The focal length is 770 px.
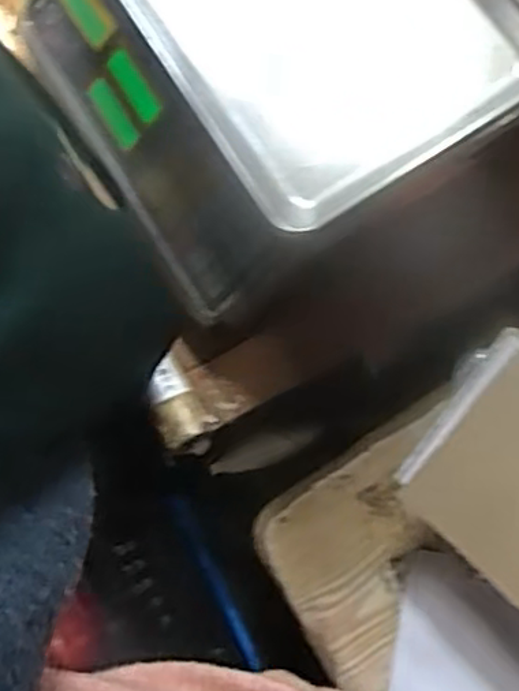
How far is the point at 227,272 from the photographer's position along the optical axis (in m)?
0.575

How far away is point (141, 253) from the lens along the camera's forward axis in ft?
2.042

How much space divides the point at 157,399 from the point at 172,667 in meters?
0.275

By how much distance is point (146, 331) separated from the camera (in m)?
0.656

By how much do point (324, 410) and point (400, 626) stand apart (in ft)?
2.116

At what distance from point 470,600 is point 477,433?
148mm

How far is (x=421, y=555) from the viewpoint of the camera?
0.642m

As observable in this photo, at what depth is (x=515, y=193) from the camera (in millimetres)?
599

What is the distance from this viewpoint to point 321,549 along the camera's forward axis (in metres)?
0.653

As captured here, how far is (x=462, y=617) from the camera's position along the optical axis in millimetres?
637

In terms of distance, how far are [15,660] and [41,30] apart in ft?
1.787

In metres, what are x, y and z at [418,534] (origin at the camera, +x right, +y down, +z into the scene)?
(0.132, 0.149, 0.645)

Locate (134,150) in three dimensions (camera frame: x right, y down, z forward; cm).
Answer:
(-9.9, -15.9, 60.9)

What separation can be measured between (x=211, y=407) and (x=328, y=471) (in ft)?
0.392

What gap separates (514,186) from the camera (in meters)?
0.597

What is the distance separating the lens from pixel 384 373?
4.043ft

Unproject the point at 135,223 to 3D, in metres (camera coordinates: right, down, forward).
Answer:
(-0.097, -0.100, 0.611)

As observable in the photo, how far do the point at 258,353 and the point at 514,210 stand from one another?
238mm
